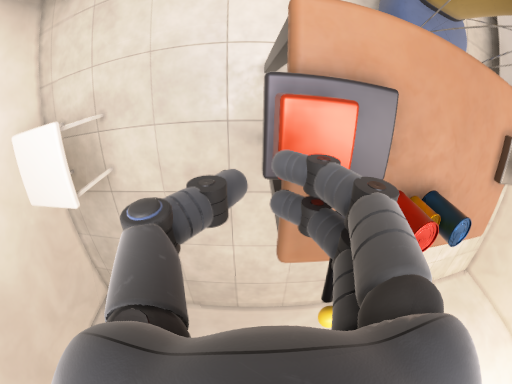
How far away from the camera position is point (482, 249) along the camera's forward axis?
1477 millimetres

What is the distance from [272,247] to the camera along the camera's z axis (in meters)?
1.342

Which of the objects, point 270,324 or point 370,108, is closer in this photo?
point 370,108

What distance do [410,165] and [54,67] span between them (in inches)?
66.96

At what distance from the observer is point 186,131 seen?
1.002 meters

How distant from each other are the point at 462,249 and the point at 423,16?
2.243m

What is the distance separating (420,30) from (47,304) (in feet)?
6.682

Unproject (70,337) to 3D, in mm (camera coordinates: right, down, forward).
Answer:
(-1431, 1122, 955)

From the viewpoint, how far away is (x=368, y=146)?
226mm

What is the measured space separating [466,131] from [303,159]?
0.358 m

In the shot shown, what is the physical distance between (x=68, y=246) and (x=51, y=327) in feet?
2.132

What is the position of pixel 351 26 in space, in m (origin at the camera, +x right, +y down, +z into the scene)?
(0.112, -0.194, 0.185)

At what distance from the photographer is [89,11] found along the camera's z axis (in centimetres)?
63.5

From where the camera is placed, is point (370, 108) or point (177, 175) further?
point (177, 175)

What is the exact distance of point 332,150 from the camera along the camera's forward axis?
6.99 inches

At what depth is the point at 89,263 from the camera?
141.3 centimetres

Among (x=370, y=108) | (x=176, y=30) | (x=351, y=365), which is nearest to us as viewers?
(x=351, y=365)

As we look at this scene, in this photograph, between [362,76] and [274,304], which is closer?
[362,76]

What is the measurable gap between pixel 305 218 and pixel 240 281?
150.9 cm

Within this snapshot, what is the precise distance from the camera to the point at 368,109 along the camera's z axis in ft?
0.676

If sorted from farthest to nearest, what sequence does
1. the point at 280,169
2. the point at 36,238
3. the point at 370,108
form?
the point at 36,238
the point at 370,108
the point at 280,169

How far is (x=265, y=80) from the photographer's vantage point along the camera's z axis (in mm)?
197

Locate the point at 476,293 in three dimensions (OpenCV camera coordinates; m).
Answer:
(2.528, 1.164, 1.349)
